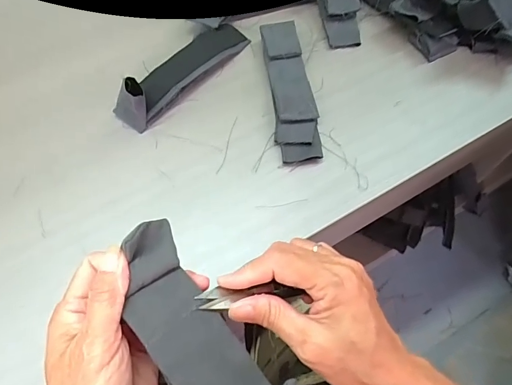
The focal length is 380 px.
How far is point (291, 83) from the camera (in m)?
0.431
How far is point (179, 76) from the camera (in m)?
0.434
